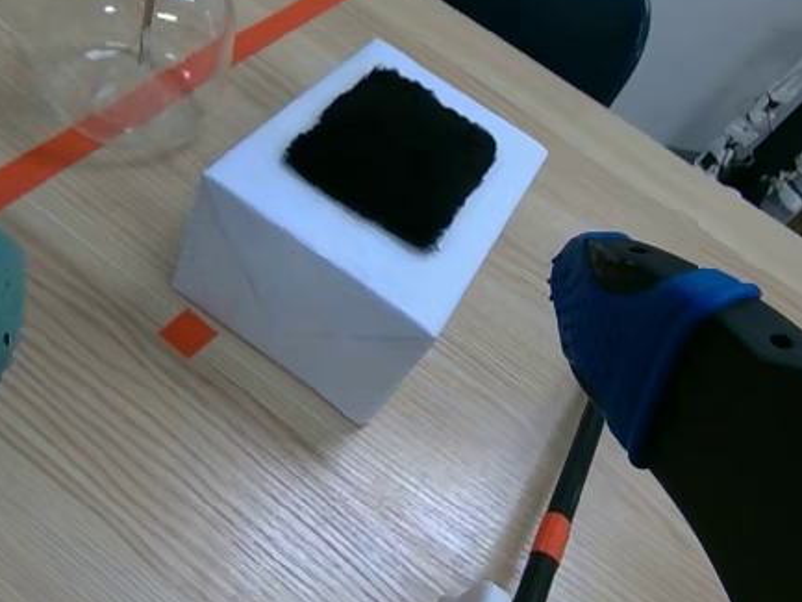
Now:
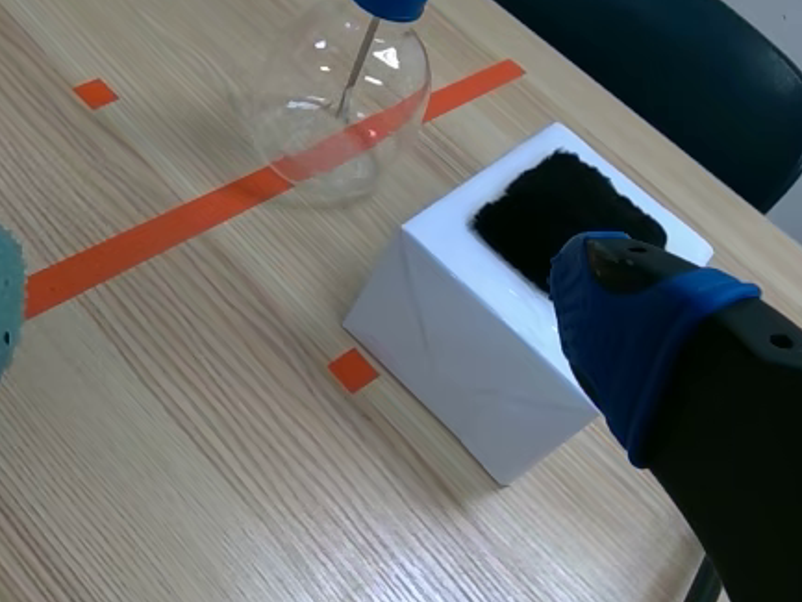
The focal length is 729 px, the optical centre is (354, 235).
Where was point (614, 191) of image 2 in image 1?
[438, 104]
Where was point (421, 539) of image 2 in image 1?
[277, 498]
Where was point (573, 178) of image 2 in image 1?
[394, 96]
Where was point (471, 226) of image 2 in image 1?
[283, 162]
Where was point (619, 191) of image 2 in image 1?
[444, 103]
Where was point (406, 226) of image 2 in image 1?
[210, 171]
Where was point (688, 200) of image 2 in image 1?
[531, 104]
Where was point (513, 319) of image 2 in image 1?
[339, 255]
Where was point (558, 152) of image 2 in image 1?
[376, 70]
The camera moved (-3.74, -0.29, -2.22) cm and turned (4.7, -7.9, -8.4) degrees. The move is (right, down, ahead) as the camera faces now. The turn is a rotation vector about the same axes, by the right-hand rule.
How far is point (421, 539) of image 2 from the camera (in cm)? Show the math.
In image 1: (277, 498)
Lens distortion: small
Corrected for the turn = (277, 498) rotated by (-4.7, 7.9, 8.4) degrees = (334, 558)
Disparity in x = 334 - 421 = -87 px
Pixels from centre = 334 - 354 = -20 px
Depth = (focal length · move right - pixels from centre · move ahead) / disparity = (729 · (-3.74) - (-20) · (-2.22)) / (-87) = (-2726.46 - 44.4) / (-87) = -2770.86 / (-87) = 31.8 cm
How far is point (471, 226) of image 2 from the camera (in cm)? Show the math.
In image 1: (283, 162)
Lens distortion: small
Corrected for the turn = (283, 162) rotated by (-4.7, 7.9, 8.4) degrees = (391, 220)
Disparity in x = 391 - 471 = -80 px
Pixels from centre = 391 - 354 = 37 px
Depth = (focal length · move right - pixels from centre · move ahead) / disparity = (729 · (-3.74) - 37 · (-2.22)) / (-80) = (-2726.46 - (-82.14)) / (-80) = -2644.32 / (-80) = 33.1 cm
